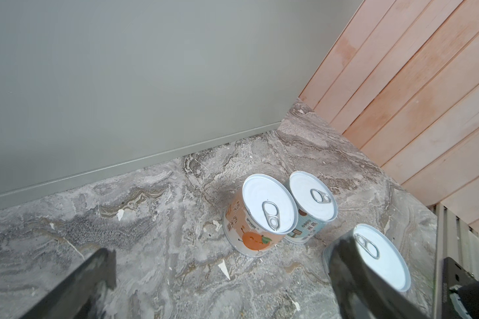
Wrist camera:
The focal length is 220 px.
Operator: The can near (259,215) — real length?
Robot: I'd guess 94 mm.
Operator: What is the distance between the camera and the can near (259,215)?
Robot: 246 mm from the camera.
